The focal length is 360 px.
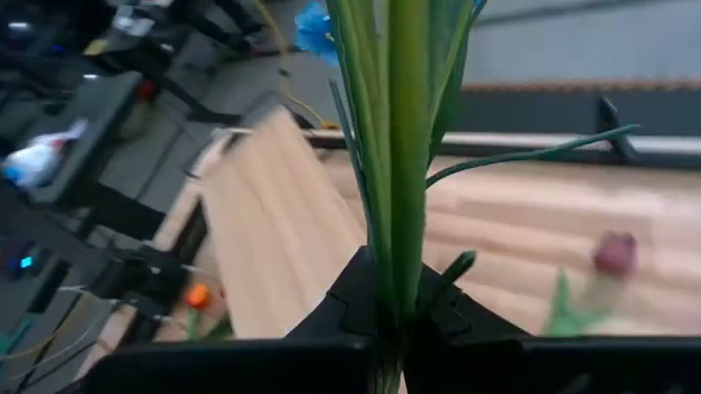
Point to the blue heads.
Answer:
(315, 29)

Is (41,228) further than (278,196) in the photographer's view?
Yes

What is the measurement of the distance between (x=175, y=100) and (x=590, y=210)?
3361mm

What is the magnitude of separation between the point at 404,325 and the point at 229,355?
53mm

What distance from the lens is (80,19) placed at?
2.675 m

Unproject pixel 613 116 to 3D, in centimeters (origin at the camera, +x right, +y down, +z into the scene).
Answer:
(31.5, -9.6, 42.6)

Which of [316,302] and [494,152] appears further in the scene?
[494,152]

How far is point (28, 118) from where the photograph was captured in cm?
129.4

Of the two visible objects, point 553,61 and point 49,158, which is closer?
point 49,158

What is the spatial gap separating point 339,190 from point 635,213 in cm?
42.7

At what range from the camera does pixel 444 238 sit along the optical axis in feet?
1.690

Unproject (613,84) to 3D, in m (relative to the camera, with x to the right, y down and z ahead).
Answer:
(0.924, -0.396, 1.250)

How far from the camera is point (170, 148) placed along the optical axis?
278.7 centimetres

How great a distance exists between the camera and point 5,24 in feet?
7.912

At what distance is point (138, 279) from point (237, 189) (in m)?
0.302

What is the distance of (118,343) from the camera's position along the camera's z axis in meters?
0.758

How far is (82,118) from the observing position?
3.648ft

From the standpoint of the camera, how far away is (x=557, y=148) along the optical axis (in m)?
0.473
